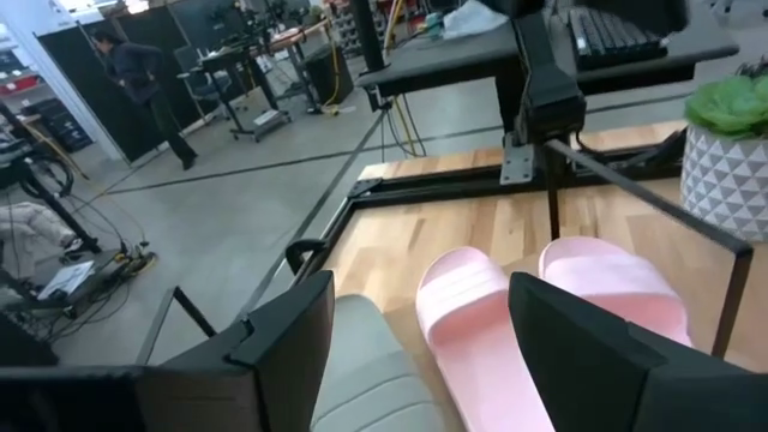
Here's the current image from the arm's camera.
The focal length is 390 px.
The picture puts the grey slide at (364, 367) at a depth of 362 millimeters.
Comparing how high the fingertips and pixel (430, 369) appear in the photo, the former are higher.
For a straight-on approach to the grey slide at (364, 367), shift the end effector 32 millimeters left and 198 millimeters down.
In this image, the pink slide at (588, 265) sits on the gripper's right.
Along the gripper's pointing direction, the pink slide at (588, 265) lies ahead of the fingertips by 221 millimeters.
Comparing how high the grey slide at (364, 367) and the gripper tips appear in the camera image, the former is lower.
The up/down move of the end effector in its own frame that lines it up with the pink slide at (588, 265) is 104 millimeters down.
